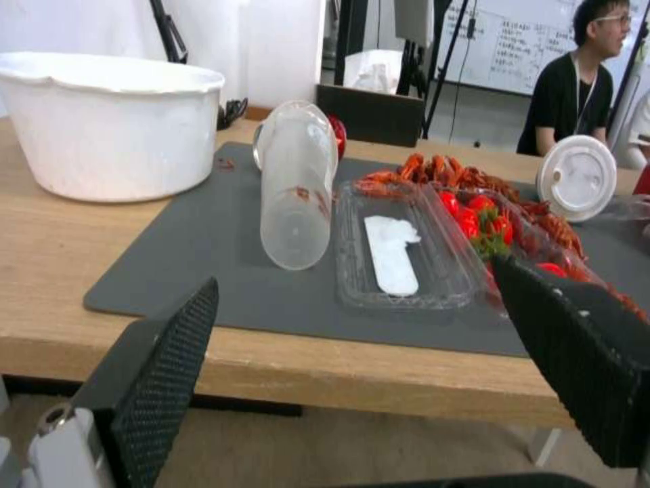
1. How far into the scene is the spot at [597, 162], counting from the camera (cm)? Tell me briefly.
43.8 centimeters or so.
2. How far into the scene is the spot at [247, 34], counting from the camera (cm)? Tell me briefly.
71.5 centimeters or so.
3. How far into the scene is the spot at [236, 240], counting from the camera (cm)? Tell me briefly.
31.5 centimeters or so.
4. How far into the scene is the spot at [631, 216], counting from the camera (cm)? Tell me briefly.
51.6 centimeters or so.
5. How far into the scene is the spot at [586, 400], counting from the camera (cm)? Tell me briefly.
7.7 centimeters or so.
